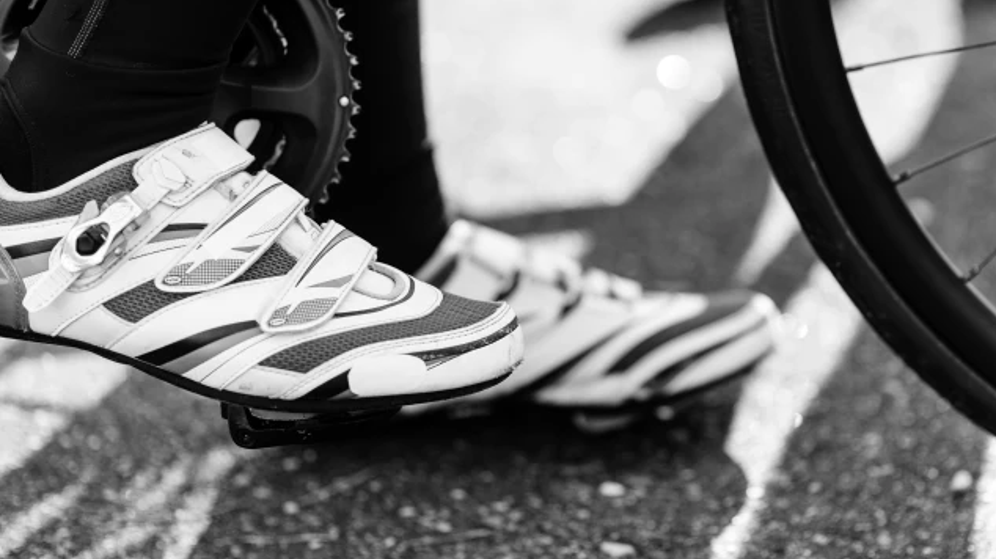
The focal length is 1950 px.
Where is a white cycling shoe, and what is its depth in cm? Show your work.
Position in the image: (602, 332)
Endpoints: (417, 272), (750, 369)
Size in the image = sqrt((750 - 417)^2 + (369 - 272)^2) = 347 px
Physical size ≈ 21.3 cm
Distance from the camera = focal length * physical size / size in the image = 1950 * 21.3 / 347 = 119.7 cm
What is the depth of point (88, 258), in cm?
92.1
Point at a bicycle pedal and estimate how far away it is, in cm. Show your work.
Position in the image: (299, 426)
Endpoints: (230, 427), (399, 410)
Size in the image = sqrt((399 - 230)^2 + (427 - 410)^2) = 170 px
Physical size ≈ 8.5 cm
Distance from the camera = focal length * physical size / size in the image = 1950 * 8.5 / 170 = 97.5 cm
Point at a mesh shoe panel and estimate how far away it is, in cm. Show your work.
Position in the image: (384, 333)
Endpoints: (264, 365), (497, 305)
Size in the image = sqrt((497 - 264)^2 + (365 - 305)^2) = 241 px
Physical size ≈ 11.8 cm
Distance from the camera = focal length * physical size / size in the image = 1950 * 11.8 / 241 = 95.5 cm
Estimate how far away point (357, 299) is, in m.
0.959
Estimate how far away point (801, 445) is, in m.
1.193
